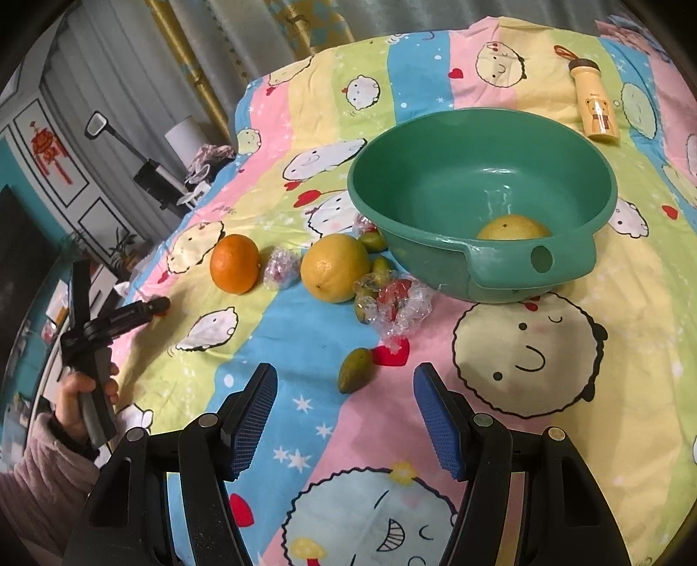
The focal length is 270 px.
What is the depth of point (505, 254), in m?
0.10
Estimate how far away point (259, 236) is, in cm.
33.9
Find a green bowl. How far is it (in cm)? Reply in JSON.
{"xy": [479, 131], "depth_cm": 21.0}
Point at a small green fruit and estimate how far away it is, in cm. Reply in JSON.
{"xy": [354, 370], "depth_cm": 15.9}
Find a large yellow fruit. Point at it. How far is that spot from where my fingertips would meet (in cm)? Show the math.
Where the fingertips would meet: at (348, 371), depth ≈ 12.9 cm
Large yellow fruit: at (334, 268), depth ≈ 18.9 cm
Ahead = object depth - fingertip depth = 18.9 - 12.9 = 6.0 cm
Right of the fingertips ≈ -0.9 cm
Down from the fingertips ≈ -5.7 cm
Straight-line distance = √(ahead² + right² + down²) = √(6.0² + (-0.9)² + (-5.7)²) = 8.3 cm
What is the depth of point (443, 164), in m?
0.24
